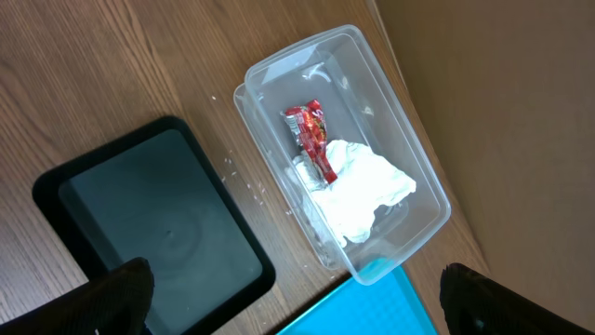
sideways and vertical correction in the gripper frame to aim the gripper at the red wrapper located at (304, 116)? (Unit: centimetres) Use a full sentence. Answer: It's 1 centimeter right and 6 centimeters down in the gripper's frame.
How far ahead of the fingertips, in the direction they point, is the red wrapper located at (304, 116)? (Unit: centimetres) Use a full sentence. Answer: For the fingertips to be even with the red wrapper, the arm must advance 39 centimeters.
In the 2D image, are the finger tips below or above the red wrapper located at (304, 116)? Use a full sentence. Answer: The finger tips appear below the red wrapper located at (304, 116) in the 2D image.
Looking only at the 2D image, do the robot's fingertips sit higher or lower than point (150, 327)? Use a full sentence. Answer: The robot's fingertips are higher in the 2D image.
